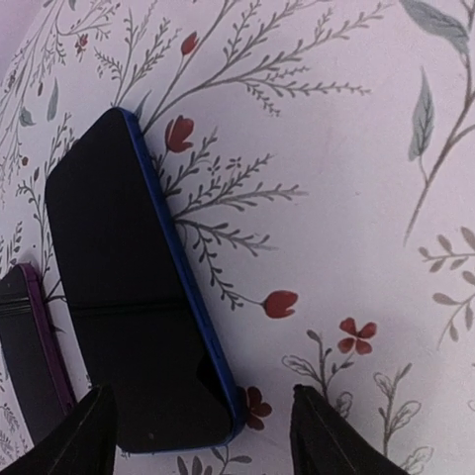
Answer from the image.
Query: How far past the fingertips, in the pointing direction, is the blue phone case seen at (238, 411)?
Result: 0.5 cm
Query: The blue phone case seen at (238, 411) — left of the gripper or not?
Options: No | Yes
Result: No
